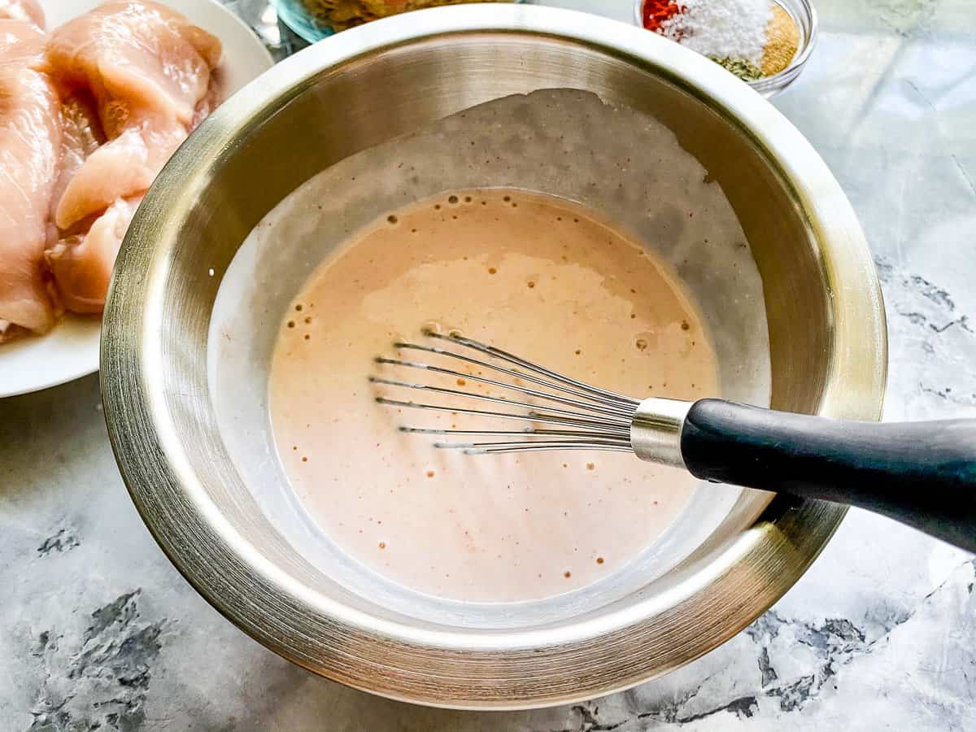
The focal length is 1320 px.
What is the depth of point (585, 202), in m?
0.564
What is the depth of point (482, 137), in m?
0.540
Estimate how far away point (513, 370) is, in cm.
52.1
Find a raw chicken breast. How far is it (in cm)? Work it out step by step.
Pixel: (116, 172)
Edge pixels: (54, 216), (180, 127)
Span in pixels = √((180 − 54)² + (216 − 127)²) = 154 px
Actual span ≈ 6.3 cm
Distance = focal length × actual span / span in pixels = 1320 × 6.3 / 154 = 54.0 cm
